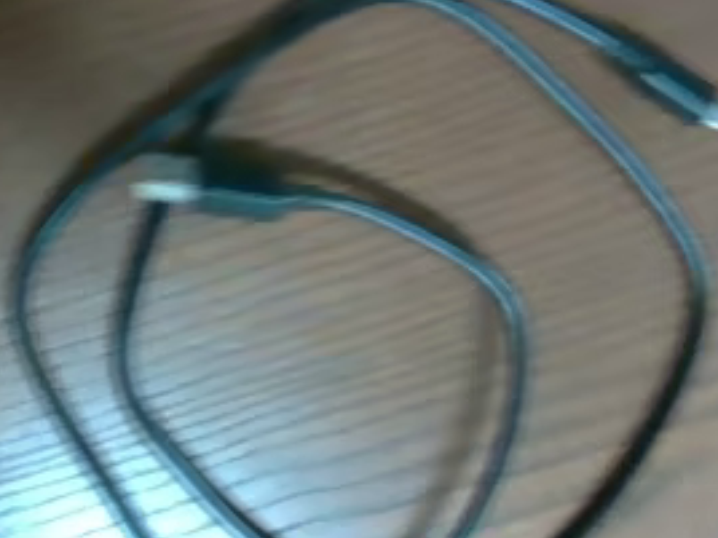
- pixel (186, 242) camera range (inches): 8.1
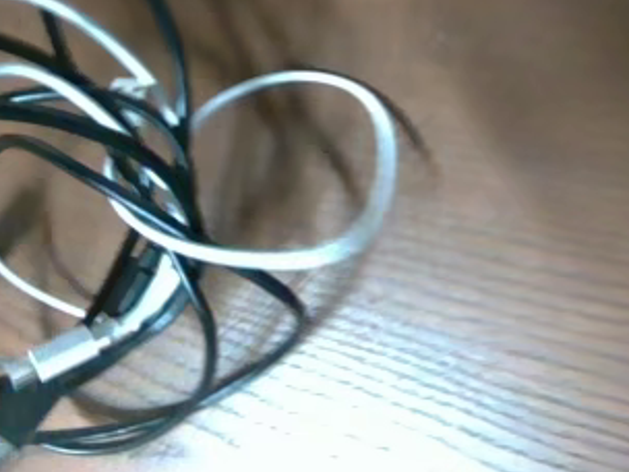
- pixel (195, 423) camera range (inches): 9.6
